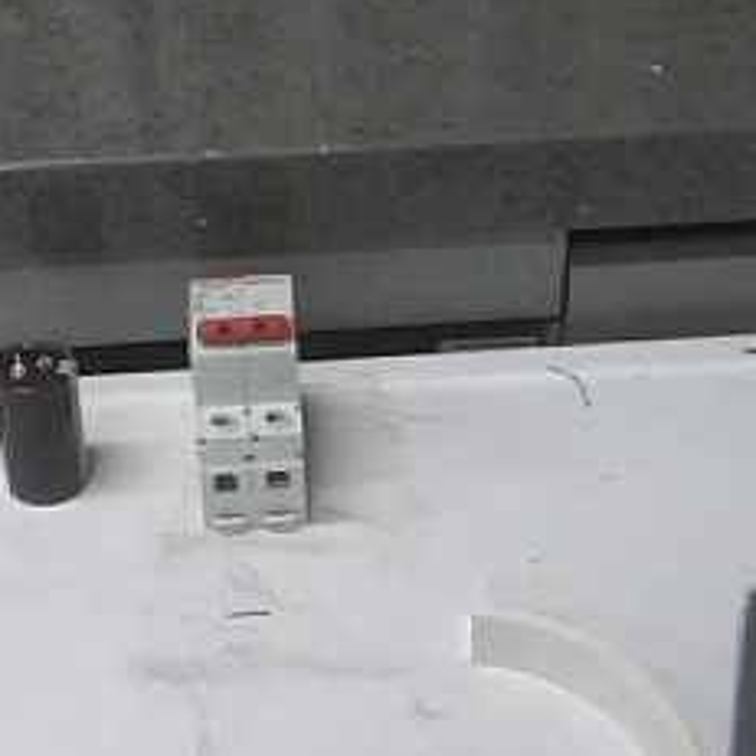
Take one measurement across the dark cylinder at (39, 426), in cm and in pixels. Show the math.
True size: about 5.7 cm
Endpoints: (30, 344), (48, 503)
Size in the image = sqrt((48 - 30)^2 + (503 - 344)^2) = 160 px
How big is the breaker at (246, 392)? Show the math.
True size: about 8.2 cm
Endpoints: (239, 280), (256, 524)
Size in the image = sqrt((256 - 239)^2 + (524 - 280)^2) = 245 px
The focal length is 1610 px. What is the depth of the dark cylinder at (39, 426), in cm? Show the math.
Depth = focal length * true size / size in the image = 1610 * 5.7 / 160 = 57.4 cm
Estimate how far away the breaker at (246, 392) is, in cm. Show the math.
Depth = focal length * true size / size in the image = 1610 * 8.2 / 245 = 53.9 cm
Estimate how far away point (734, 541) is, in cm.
52.9
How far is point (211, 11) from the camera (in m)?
0.67
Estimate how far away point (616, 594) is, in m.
0.51
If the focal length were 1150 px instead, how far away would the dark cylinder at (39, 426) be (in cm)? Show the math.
Depth = focal length * true size / size in the image = 1150 * 5.7 / 160 = 41.0 cm
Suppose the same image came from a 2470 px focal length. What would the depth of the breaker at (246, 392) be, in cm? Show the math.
Depth = focal length * true size / size in the image = 2470 * 8.2 / 245 = 82.7 cm
